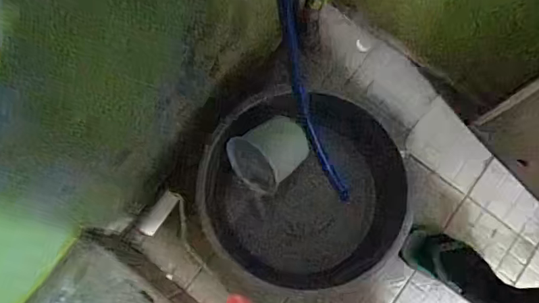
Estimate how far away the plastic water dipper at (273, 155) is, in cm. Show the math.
Edge pixels: (235, 174), (307, 138)
True size ≈ 16.8 cm
Size in pixels = √((307 − 235)² + (174 − 138)²) = 80 px
Focal length ≈ 470 px
Distance from the camera = focal length × true size ÷ size in pixels = 470 × 16.8 ÷ 80 = 98.7 cm
